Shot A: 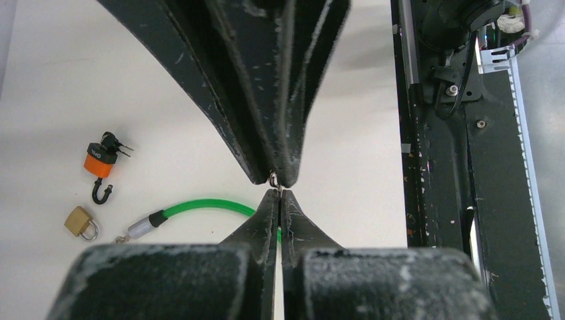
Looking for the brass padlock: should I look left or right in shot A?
left
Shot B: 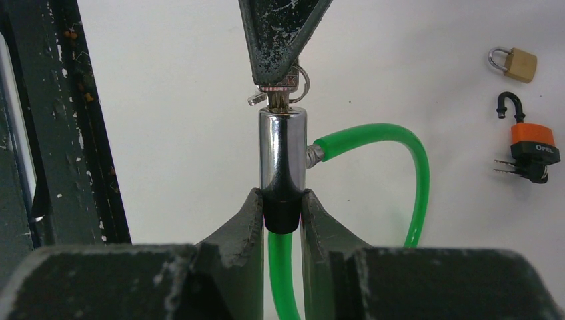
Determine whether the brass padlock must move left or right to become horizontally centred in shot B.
left
